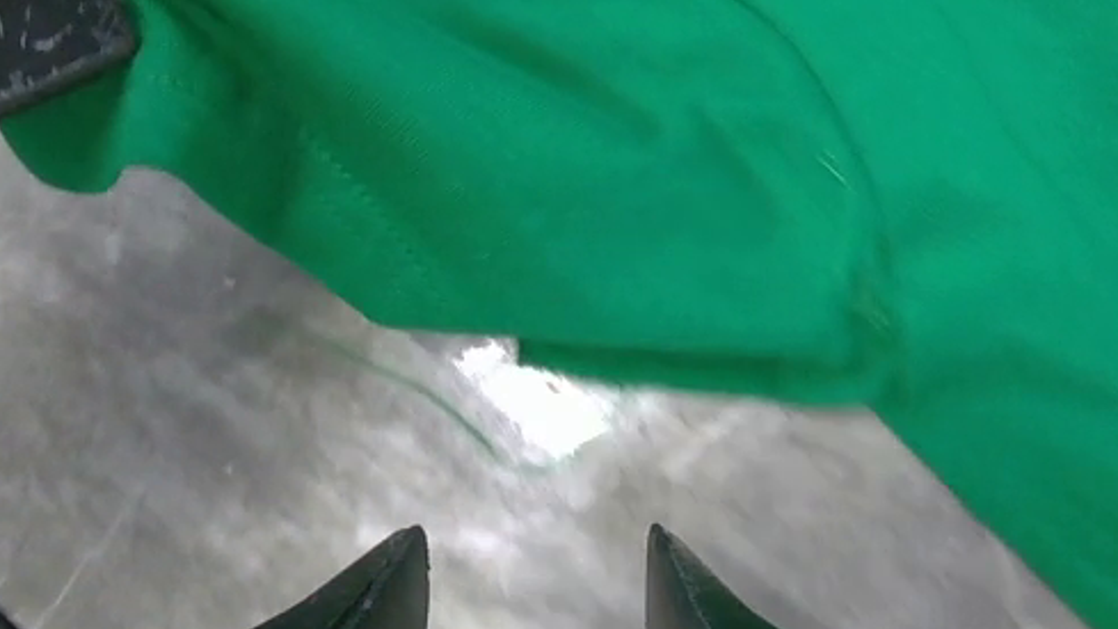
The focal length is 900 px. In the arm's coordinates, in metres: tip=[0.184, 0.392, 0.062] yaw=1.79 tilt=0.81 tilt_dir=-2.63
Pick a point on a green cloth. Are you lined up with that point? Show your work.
Green cloth: at (924, 161)
Spot straight below the gripper: (606, 507)
Offset right in the picture ≈ 0.061 m
Offset up in the picture ≈ 0.067 m
Picture right, in the arm's axes = (cos(yaw), sin(yaw)) = (cos(1.79), sin(1.79)) = (-0.217, 0.976)
Picture up, in the arm's axes = (-sin(yaw), cos(yaw)) = (-0.976, -0.217)
Move = offset right × picture right + offset up × picture up = 0.061 × (-0.217, 0.976) + 0.067 × (-0.976, -0.217) = (-0.079, 0.045) m
Goal = tip + move = (0.184, 0.392) + (-0.079, 0.045) = (0.105, 0.437) m
Distance to move = √((-0.079)² + 0.045²) = 0.091 m
Lined up (within 0.02 m)? 0.091 ≥ 0.02, so no
